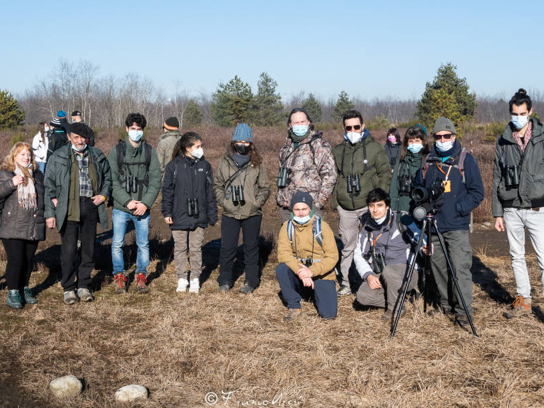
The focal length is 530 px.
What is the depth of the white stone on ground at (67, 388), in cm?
370.3
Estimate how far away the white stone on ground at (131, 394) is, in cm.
363.1
